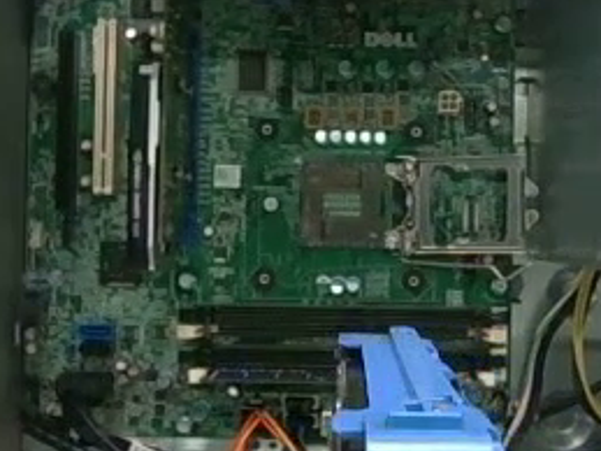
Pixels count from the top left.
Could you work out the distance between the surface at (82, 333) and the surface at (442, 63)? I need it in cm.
22.4
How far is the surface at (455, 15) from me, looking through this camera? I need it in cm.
46.0
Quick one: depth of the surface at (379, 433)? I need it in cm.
13.6
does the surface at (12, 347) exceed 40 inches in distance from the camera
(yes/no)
No
